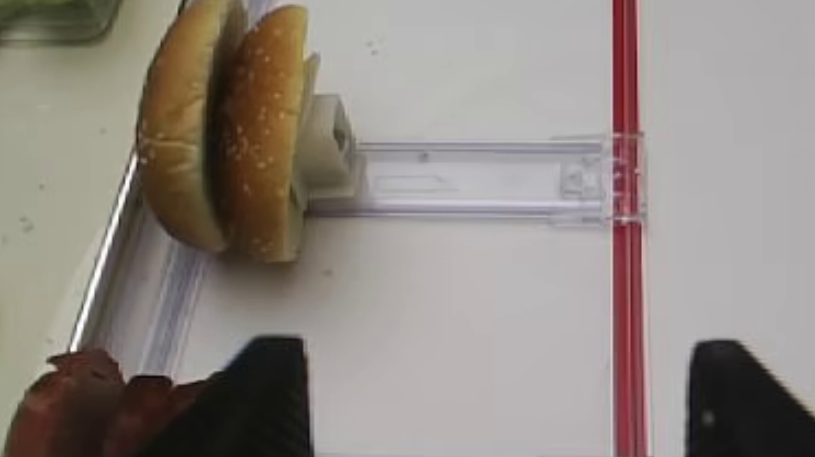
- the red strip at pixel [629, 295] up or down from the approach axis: Down
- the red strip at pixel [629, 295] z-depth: 378 millimetres
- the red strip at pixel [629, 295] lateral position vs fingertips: Right: 47 millimetres
